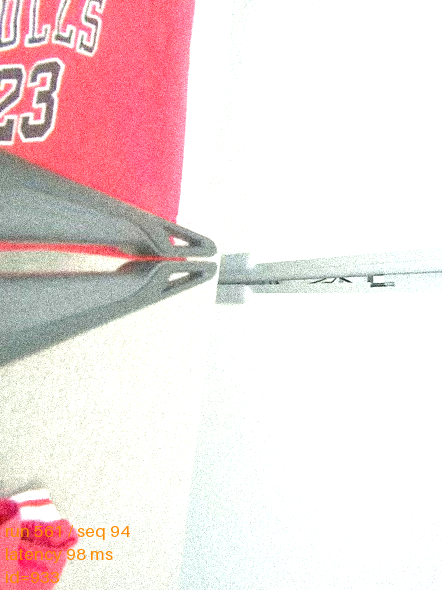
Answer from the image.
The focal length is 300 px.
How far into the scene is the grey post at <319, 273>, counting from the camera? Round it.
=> 0.55 m
